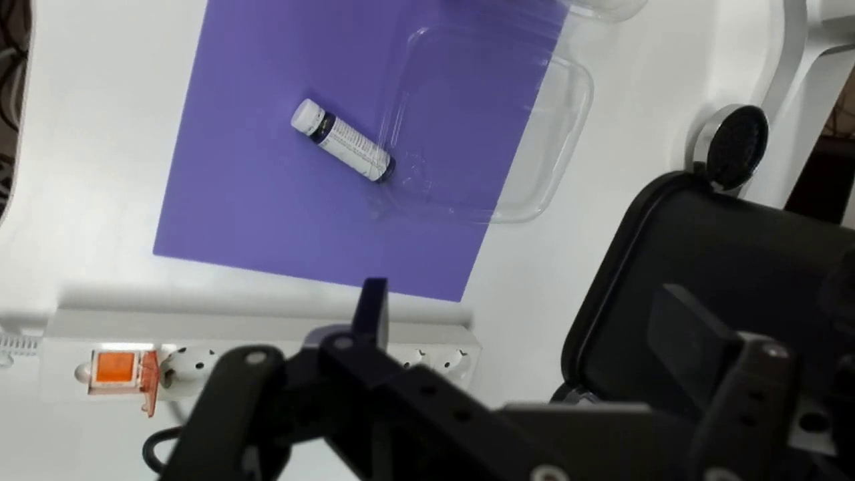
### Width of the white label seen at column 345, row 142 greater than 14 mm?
yes

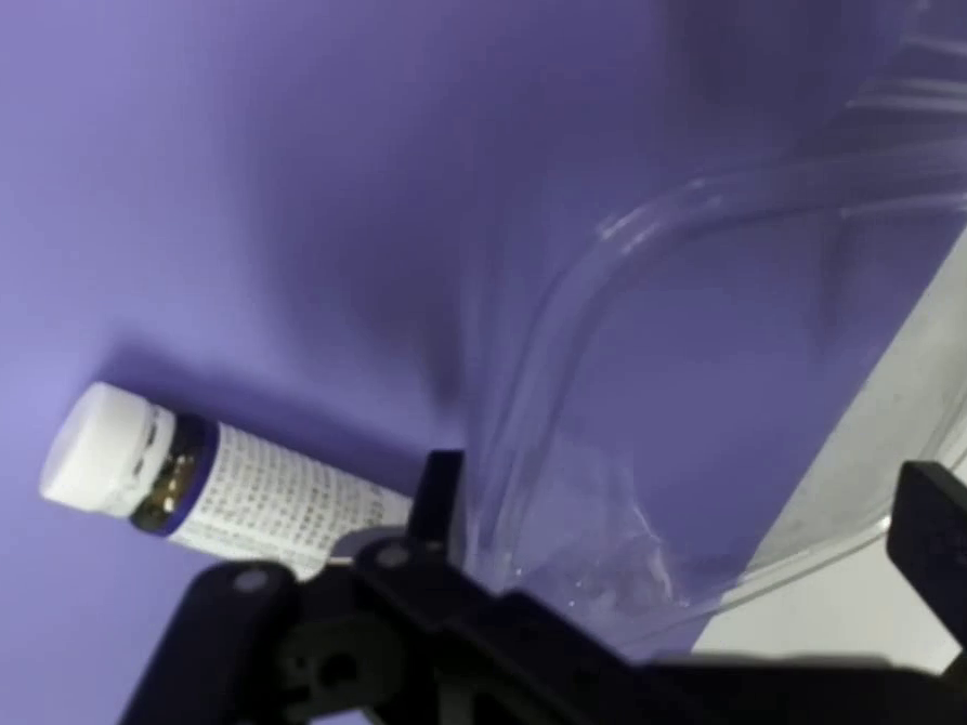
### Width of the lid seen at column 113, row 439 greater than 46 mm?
no

